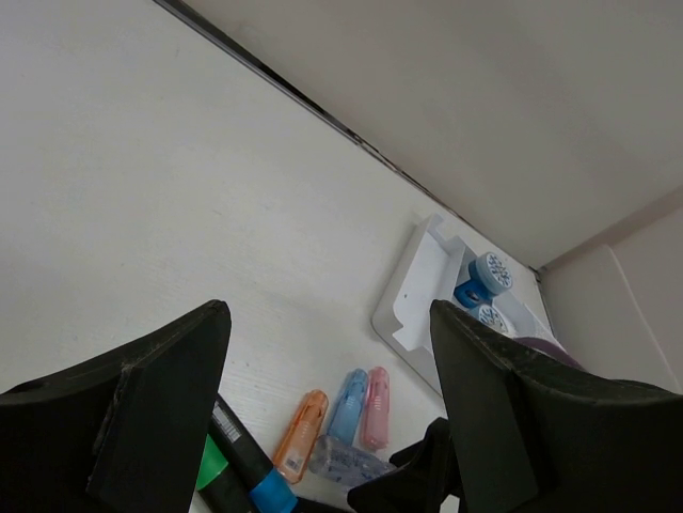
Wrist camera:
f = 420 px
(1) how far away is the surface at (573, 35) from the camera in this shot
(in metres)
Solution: 0.58 metres
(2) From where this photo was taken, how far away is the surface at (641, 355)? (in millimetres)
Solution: 752 millimetres
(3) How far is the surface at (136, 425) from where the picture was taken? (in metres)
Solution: 0.08 metres
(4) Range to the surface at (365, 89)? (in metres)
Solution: 0.65 metres
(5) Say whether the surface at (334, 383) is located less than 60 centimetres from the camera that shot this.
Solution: yes
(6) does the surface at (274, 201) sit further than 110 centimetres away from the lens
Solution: no
